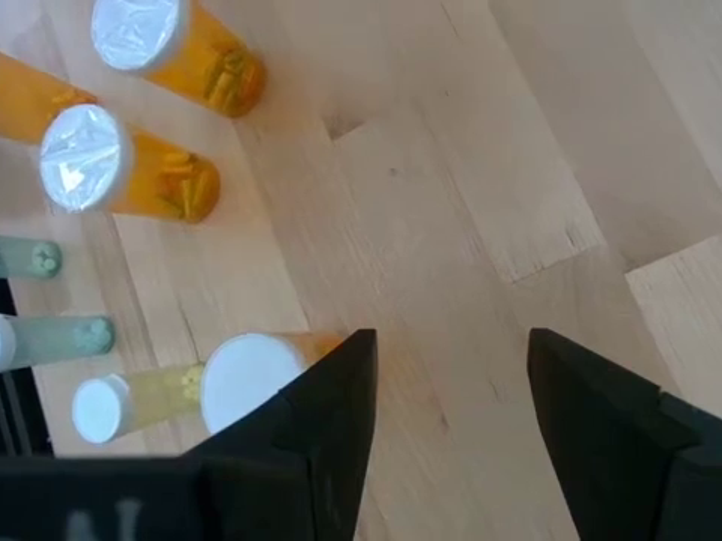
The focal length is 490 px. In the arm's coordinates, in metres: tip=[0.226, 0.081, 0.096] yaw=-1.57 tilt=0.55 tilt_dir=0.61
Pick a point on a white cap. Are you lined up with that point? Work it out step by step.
White cap: pixel (256, 362)
Where the gripper would land: (521, 334)
Error right in the image ≈ -0.082 m
Error up in the image ≈ -0.008 m
Image right, in the arm's axes = (cos(yaw), sin(yaw)) = (cos(-1.57), sin(-1.57)) = (0.001, -1.000)
Image up, in the arm's axes = (-sin(yaw), cos(yaw)) = (1.000, 0.001)
Move = error right × image right + error up × image up = -0.082 × (0.001, -1.000) + (-0.008) × (1.000, 0.001) = (-0.008, 0.082) m
Target = tip + move = (0.226, 0.081) + (-0.008, 0.082) = (0.218, 0.163) m
Distance to move = √((-0.008)² + 0.082²) = 0.082 m
Lined up (within 0.02 m)? 0.082 ≥ 0.02, so no
